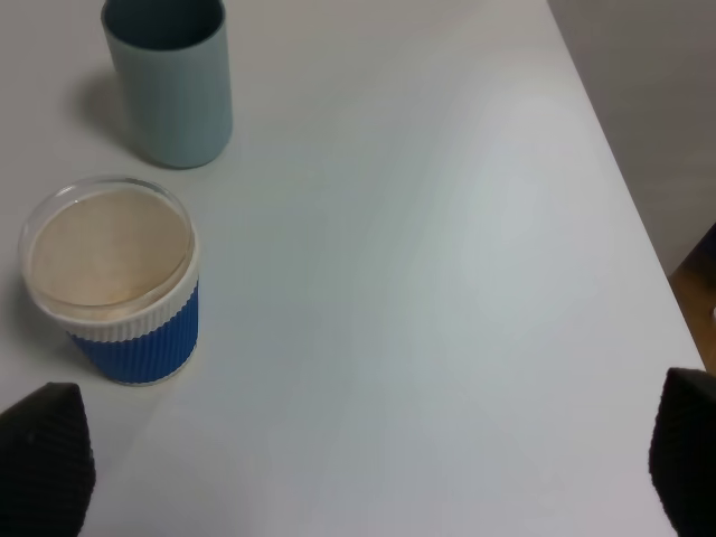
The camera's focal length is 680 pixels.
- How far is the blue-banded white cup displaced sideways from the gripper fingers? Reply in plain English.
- For the blue-banded white cup: 11.6 cm to the left.
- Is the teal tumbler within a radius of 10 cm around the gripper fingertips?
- no
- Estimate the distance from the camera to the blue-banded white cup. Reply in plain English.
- Its depth is about 33.5 cm.
